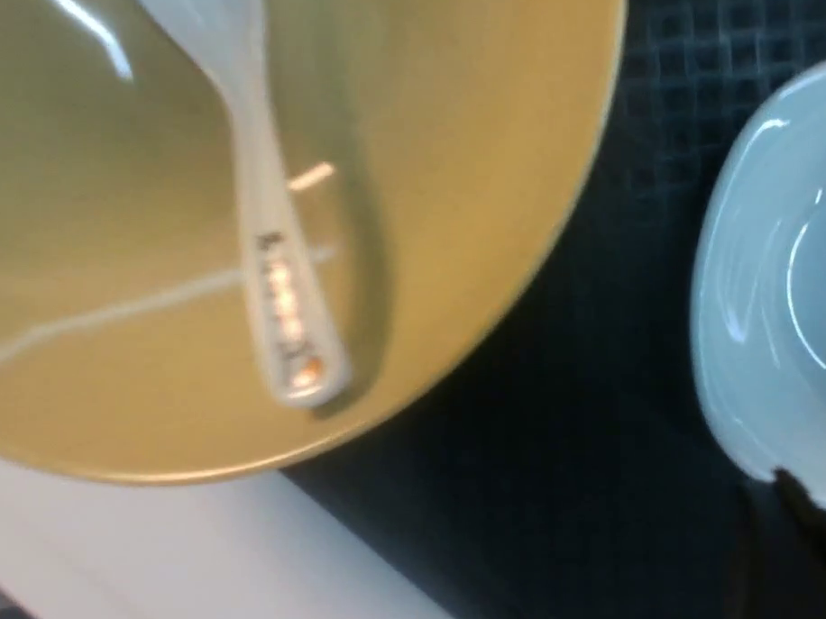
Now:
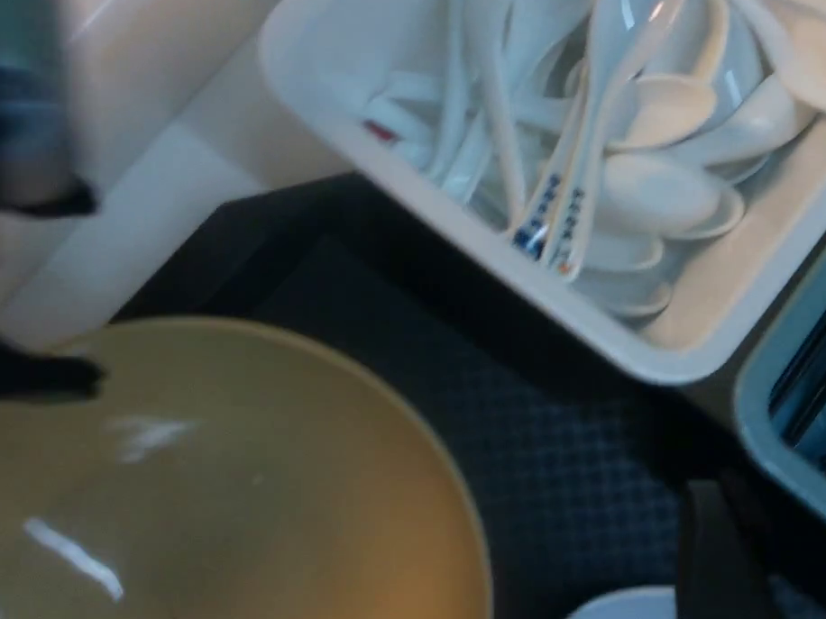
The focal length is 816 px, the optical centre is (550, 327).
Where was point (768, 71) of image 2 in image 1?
out of view
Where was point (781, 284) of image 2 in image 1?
out of view
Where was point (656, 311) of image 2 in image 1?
out of view
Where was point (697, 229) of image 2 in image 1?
out of view
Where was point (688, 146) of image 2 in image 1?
out of view
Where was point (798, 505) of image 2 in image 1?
out of view
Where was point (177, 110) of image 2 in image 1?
out of view
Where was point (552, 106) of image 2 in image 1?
out of view
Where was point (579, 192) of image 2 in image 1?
out of view
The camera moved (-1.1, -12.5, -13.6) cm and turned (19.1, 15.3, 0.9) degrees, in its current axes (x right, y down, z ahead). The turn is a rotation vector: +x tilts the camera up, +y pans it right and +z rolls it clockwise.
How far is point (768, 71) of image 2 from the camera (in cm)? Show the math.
Same point in image 1: out of view, so can't triangulate
Depth ≈ 40.1 cm
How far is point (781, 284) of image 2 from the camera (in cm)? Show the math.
Same point in image 1: out of view, so can't triangulate
Depth ≈ 34.3 cm
